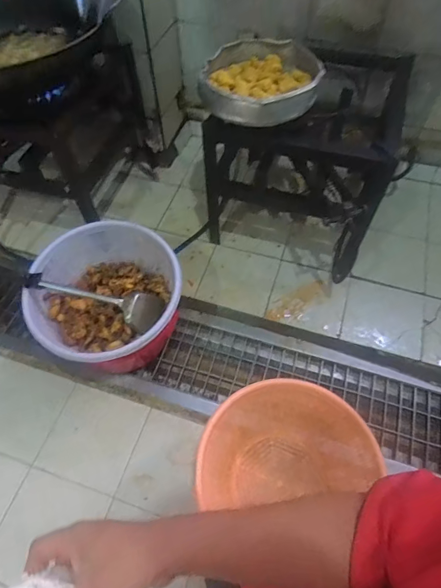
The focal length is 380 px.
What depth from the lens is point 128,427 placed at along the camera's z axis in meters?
1.374

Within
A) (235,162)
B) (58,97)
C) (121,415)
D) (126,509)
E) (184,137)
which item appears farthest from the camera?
(184,137)

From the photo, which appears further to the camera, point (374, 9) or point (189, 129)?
point (189, 129)

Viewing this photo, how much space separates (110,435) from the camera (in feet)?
4.480

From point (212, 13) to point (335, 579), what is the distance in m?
1.979

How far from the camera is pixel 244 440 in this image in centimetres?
131.1

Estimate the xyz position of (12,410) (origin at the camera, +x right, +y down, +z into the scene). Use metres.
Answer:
(-0.770, 0.432, 1.417)

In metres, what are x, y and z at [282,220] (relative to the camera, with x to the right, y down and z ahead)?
(0.294, -0.347, 1.819)

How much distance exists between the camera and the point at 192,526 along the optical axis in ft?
1.131

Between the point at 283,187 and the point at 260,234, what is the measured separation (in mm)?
335

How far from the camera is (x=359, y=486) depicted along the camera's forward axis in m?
1.151

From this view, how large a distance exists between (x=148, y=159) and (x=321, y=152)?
3.153 feet

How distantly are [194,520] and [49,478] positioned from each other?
118.7 centimetres

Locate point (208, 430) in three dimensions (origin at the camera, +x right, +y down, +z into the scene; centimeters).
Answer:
(-3.6, 40.7, 113.9)

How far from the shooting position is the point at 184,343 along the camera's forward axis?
1573mm

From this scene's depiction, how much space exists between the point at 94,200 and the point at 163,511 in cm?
140.7

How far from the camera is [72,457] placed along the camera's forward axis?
133.6cm

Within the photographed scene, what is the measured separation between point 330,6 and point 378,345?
131.1 cm

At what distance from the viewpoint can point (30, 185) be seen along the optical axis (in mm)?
1752

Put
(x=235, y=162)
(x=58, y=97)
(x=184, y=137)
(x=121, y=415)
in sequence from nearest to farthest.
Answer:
(x=121, y=415), (x=58, y=97), (x=235, y=162), (x=184, y=137)

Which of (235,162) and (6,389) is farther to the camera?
(235,162)

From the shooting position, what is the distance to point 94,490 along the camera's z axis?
126.9cm

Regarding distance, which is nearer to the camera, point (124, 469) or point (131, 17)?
point (124, 469)
